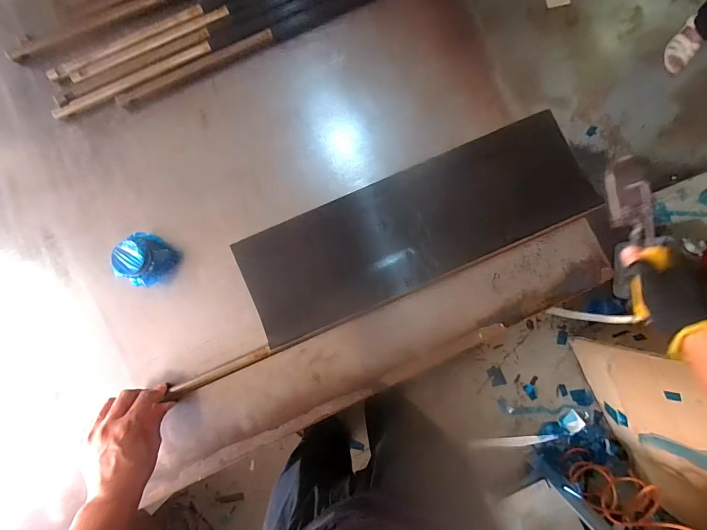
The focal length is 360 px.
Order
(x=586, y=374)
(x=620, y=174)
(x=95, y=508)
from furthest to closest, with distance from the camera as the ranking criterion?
1. (x=586, y=374)
2. (x=620, y=174)
3. (x=95, y=508)

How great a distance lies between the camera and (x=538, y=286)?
54.7cm

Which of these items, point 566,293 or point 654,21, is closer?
point 566,293

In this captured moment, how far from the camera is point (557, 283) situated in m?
0.548

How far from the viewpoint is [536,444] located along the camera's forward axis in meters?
1.314

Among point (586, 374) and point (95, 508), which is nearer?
point (95, 508)

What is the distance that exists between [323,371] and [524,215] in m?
0.429

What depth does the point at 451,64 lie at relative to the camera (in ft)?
1.808

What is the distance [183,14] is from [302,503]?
776 mm

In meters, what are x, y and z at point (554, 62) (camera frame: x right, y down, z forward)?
(0.773, -0.780, 1.368)

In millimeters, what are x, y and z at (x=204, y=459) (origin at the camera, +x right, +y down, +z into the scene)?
(-224, 293, 534)

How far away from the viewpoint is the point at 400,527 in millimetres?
344

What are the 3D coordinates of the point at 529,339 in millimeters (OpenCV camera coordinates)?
(656, 277, 1321)

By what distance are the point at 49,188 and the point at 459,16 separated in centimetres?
69.0

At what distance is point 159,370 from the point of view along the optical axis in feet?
1.842

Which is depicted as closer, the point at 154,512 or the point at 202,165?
the point at 202,165

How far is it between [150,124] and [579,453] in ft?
5.379

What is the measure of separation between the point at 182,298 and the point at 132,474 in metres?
0.231

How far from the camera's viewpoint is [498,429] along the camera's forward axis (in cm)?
131.2

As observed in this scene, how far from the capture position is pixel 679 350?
0.424m

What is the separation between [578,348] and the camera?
4.228 feet

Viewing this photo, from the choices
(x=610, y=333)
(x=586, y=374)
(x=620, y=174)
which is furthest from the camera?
(x=586, y=374)

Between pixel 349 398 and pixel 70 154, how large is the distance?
578mm
